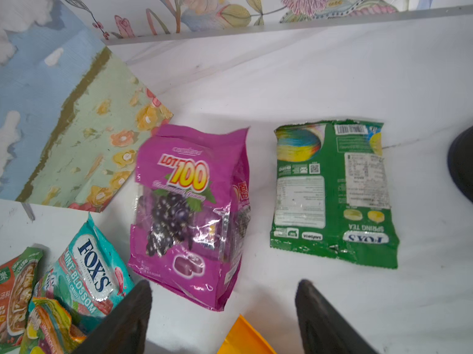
On a slide of this picture viewed from its printed side, which way from the yellow packet at (244,350) is the green packet at (332,209), left or right? Right
Does moving the green packet at (332,209) a short way to the left in the image take it farther from the purple packet at (193,169)? No
